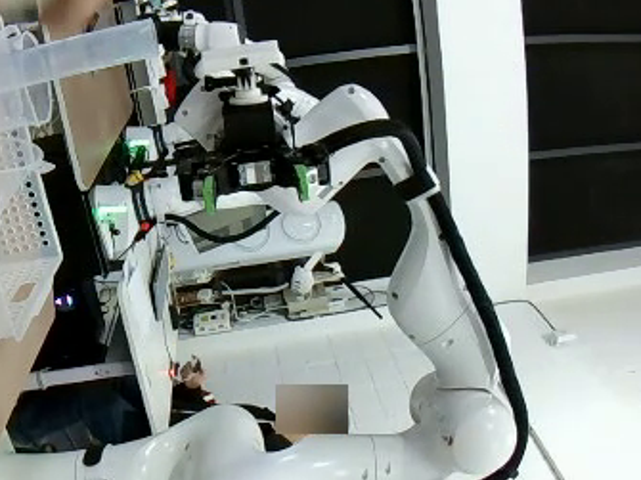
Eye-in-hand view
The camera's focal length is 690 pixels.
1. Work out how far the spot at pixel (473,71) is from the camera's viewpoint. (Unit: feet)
15.3ft.
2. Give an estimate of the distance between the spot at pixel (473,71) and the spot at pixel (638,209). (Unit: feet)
6.5ft.
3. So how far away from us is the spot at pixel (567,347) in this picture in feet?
14.9ft.
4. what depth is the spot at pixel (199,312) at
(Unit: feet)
14.8ft.
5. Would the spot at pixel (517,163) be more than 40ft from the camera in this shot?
Nope.
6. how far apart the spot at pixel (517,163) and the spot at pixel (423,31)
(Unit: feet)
3.8ft.
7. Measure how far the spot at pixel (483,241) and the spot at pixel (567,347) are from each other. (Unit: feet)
3.5ft.
